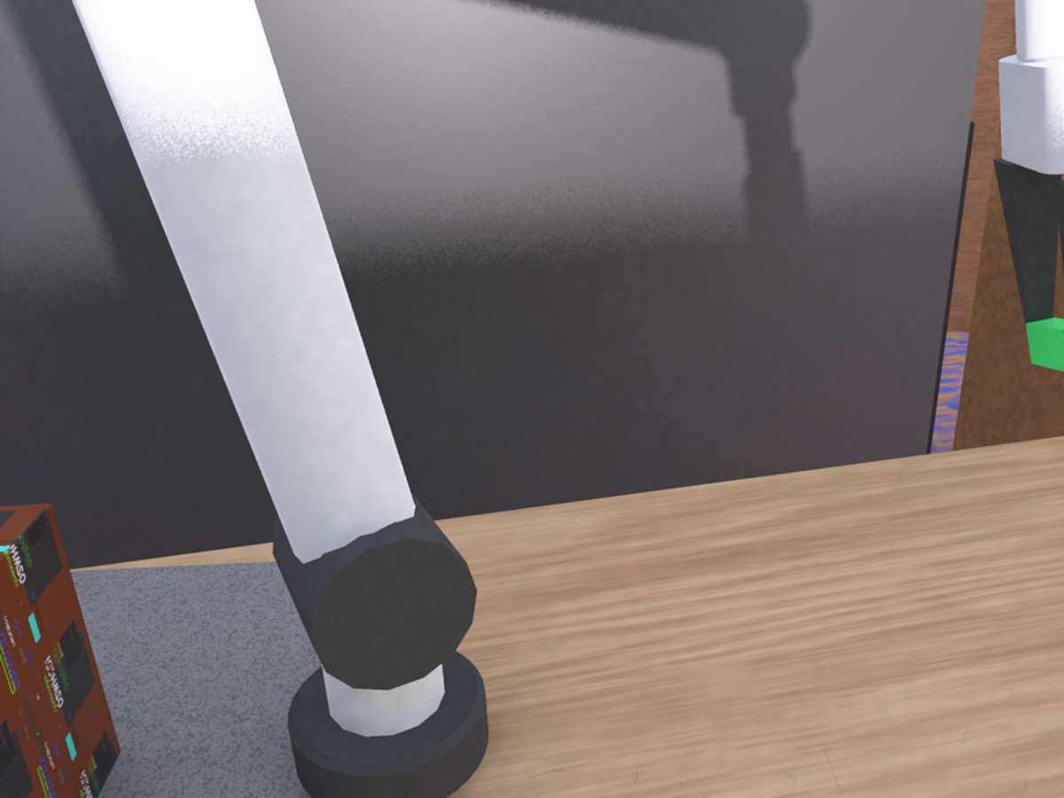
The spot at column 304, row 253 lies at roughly 0.361 metres from the camera.
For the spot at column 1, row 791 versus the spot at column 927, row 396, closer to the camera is the spot at column 1, row 791.
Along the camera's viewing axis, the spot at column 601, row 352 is 1.070 metres out.
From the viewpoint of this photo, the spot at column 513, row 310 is 1.031 metres away.
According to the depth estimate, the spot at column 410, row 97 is 0.927 metres from the camera.
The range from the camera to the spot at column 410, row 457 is 1.075 metres.
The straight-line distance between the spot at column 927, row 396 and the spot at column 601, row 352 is 0.442 metres.
